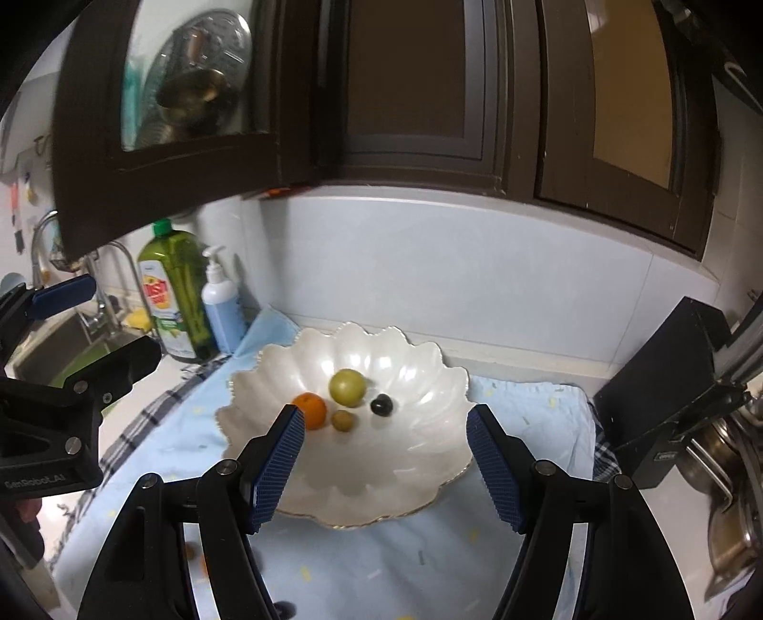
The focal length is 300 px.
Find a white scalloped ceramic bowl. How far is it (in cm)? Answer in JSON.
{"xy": [385, 468], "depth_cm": 29.3}
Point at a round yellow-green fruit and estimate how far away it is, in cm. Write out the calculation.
Pixel: (348, 384)
Opposite edges: (329, 381), (365, 393)
Size in pixels = √((365 − 329)² + (393 − 381)²) = 38 px
Real size ≈ 4.6 cm
Distance from the camera = focal length × real size / size in pixels = 300 × 4.6 / 38 = 36.3 cm
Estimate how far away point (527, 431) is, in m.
0.324
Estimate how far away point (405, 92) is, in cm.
36.4
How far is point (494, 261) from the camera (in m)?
0.336
